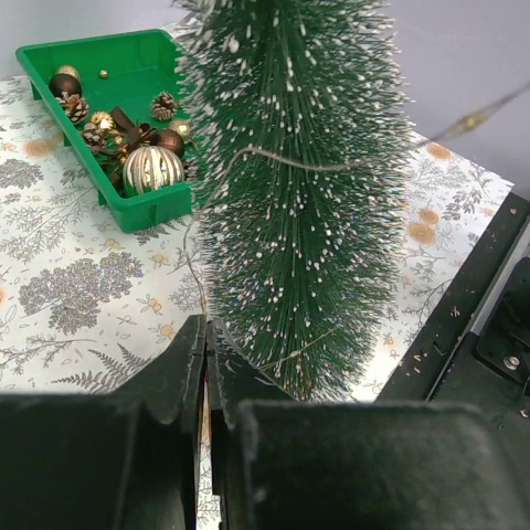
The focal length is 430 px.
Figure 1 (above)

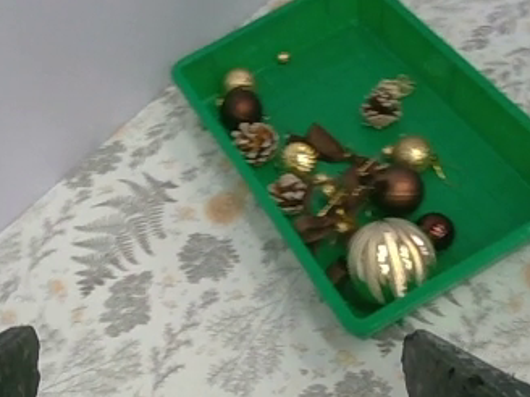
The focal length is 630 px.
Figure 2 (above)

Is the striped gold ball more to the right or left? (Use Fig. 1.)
left
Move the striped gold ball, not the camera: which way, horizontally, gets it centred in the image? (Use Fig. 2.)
left
